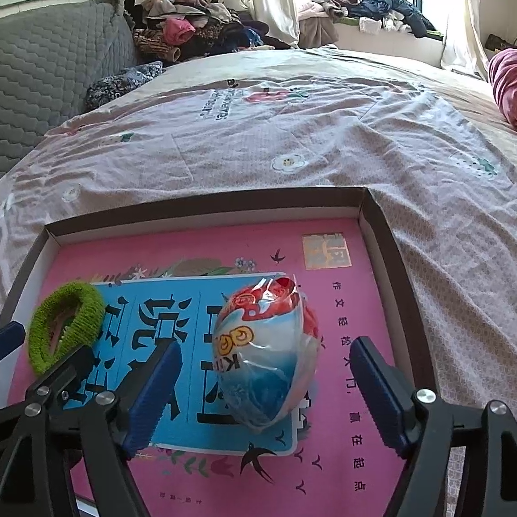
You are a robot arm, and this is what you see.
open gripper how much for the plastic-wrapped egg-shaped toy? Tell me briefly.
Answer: Close to 4.8 centimeters.
